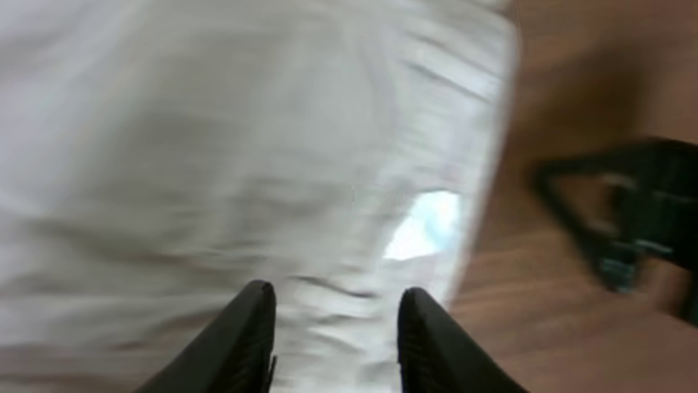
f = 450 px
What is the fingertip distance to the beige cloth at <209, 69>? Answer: 18cm
